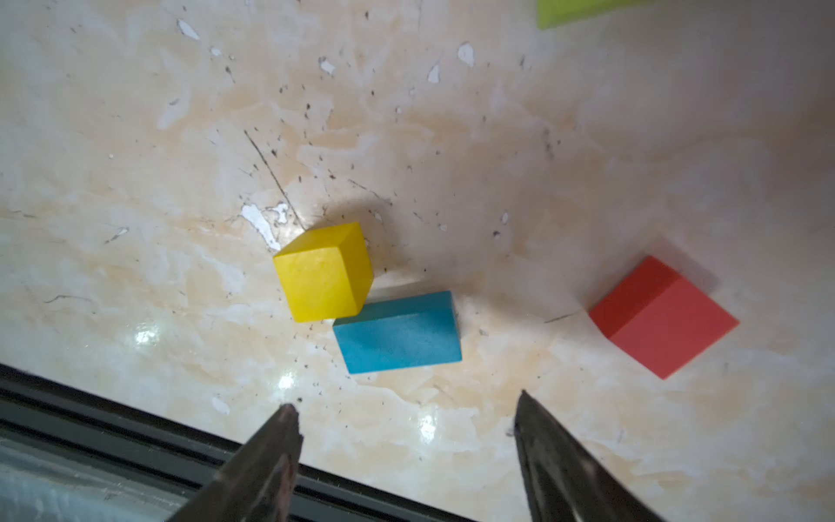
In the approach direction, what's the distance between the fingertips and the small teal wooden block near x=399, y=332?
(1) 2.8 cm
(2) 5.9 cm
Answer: 1
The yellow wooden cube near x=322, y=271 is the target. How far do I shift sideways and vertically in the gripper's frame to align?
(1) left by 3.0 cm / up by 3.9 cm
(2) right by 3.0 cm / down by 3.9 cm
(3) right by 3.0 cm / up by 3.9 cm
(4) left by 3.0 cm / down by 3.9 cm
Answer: 1
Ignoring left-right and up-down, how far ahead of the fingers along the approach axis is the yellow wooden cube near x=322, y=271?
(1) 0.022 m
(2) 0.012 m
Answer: 1
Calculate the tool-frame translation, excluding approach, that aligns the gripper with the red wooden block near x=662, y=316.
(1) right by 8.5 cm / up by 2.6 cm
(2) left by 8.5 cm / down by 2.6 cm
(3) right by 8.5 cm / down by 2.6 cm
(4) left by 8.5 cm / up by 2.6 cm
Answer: 1
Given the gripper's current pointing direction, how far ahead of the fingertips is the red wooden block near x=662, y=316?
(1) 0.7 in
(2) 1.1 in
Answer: 1
